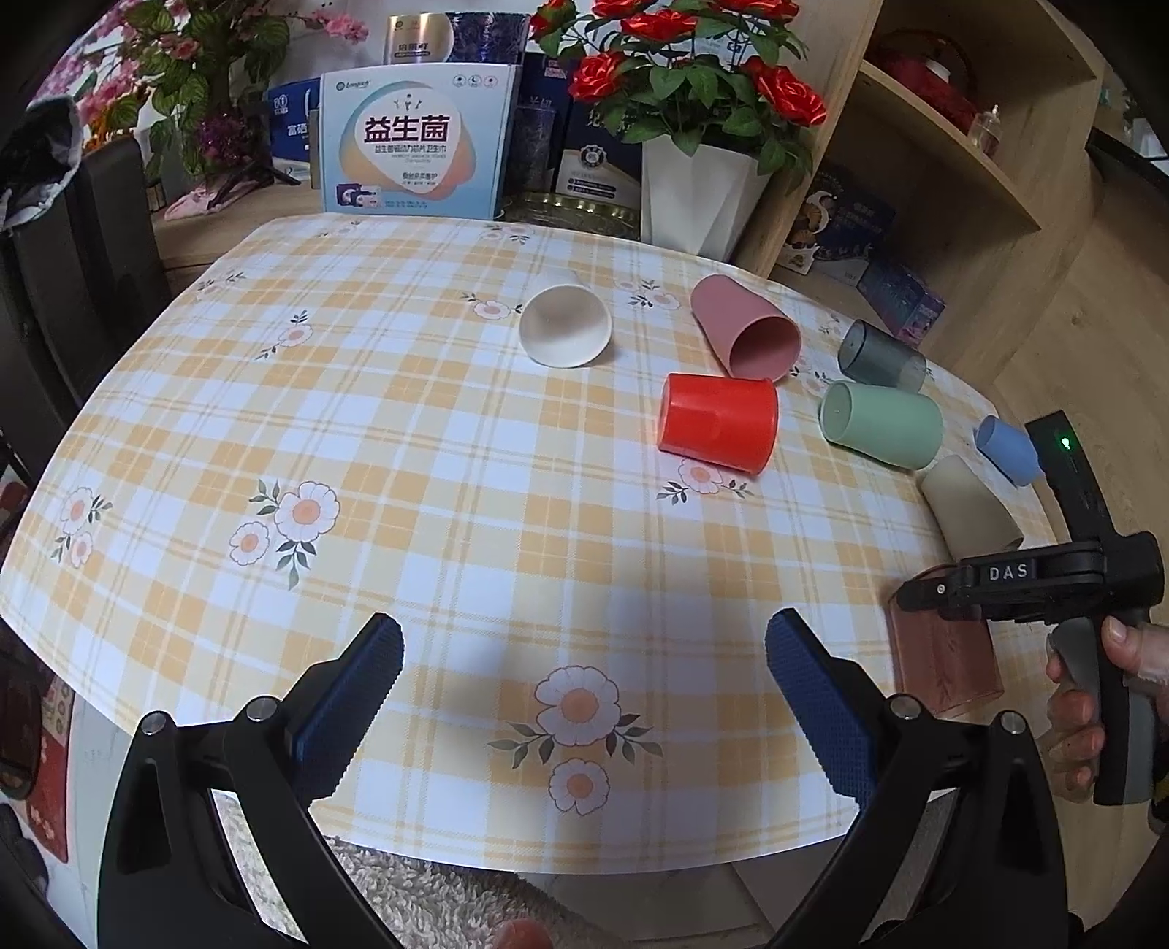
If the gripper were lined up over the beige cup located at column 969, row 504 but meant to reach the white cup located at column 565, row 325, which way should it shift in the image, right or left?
left
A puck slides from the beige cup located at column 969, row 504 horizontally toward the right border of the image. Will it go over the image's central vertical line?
no
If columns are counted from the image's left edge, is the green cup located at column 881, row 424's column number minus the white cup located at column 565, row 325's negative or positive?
positive
